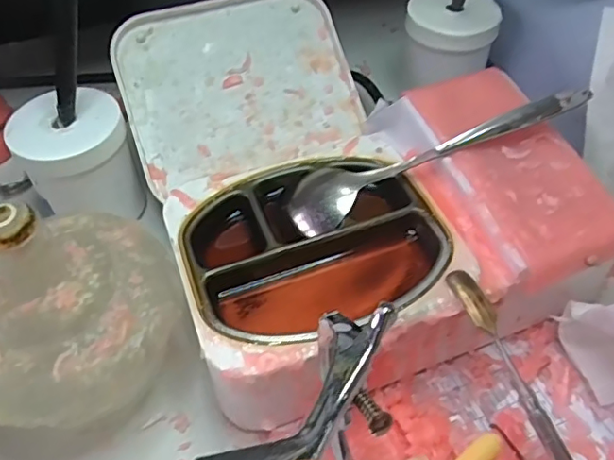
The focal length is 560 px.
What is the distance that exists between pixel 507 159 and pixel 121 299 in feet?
0.574

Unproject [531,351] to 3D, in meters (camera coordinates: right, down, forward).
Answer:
(0.105, 0.057, 0.264)

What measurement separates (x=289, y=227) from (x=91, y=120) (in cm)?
11.2

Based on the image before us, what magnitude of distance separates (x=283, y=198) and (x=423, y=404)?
112 millimetres

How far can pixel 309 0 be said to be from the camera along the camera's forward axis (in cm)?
31.7

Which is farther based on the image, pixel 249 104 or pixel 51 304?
pixel 249 104

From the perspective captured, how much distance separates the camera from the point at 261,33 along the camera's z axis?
312mm

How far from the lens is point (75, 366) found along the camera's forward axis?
203 millimetres

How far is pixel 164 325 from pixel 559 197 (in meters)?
0.173

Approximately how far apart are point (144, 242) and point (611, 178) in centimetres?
22.9

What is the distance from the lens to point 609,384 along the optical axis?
24.6 centimetres

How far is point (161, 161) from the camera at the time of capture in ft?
0.959

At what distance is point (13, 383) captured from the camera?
0.661 feet

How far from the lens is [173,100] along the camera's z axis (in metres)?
0.299

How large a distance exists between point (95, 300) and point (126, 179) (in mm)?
105

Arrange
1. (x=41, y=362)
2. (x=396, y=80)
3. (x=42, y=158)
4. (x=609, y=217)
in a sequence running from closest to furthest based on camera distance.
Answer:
(x=41, y=362) → (x=609, y=217) → (x=42, y=158) → (x=396, y=80)

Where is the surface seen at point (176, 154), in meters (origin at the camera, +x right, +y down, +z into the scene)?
(-0.069, -0.040, 0.295)

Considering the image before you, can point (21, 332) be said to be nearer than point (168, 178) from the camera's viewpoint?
Yes

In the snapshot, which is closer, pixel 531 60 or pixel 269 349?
pixel 269 349

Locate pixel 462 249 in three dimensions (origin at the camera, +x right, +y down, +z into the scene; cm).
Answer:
(6.6, 0.8, 23.8)

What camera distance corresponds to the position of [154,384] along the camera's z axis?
259 millimetres

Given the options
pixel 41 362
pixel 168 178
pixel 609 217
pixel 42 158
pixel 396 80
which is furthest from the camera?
pixel 396 80

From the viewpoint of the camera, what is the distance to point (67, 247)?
21.6cm
